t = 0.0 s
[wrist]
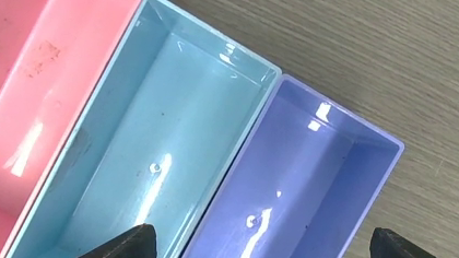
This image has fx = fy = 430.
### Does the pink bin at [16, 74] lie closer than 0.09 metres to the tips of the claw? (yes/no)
no

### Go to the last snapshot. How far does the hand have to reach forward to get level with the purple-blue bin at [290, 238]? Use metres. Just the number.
0.076

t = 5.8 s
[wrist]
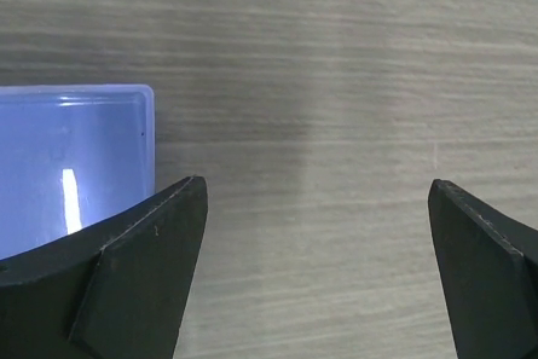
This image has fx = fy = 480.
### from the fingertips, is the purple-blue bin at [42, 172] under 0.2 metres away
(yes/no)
yes

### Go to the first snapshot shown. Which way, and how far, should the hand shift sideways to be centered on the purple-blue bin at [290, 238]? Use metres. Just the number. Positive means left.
-0.017

